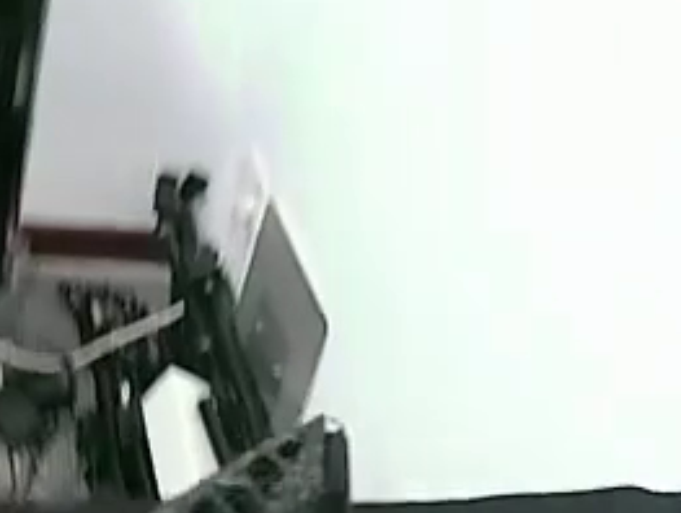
Which is more close to camera, pixel (148, 16) or pixel (464, 91)?
Pixel (464, 91)
How far does the camera sit from pixel (58, 76)?
187 cm
distance from camera to pixel (653, 130)?
83 cm
Determine the distance from pixel (464, 91) to pixel (148, 16).
89 cm
Which of the two, pixel (260, 130) or pixel (400, 86), is further from the camera?
Pixel (260, 130)
